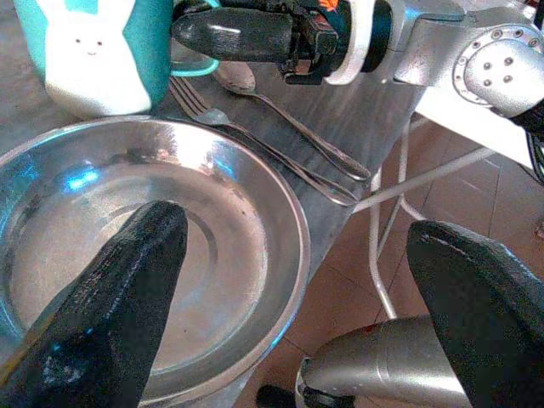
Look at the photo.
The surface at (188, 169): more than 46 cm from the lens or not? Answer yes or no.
no
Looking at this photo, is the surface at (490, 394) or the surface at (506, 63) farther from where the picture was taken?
the surface at (506, 63)
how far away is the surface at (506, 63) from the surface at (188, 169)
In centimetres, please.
around 21.7 cm
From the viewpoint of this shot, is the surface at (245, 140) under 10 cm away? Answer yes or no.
no
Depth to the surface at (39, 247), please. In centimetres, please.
around 16.7 cm
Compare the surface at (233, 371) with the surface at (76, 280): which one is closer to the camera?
the surface at (76, 280)
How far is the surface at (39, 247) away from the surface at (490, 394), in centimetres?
around 18.7 cm
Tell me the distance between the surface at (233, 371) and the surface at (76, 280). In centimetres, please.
around 9.9 cm
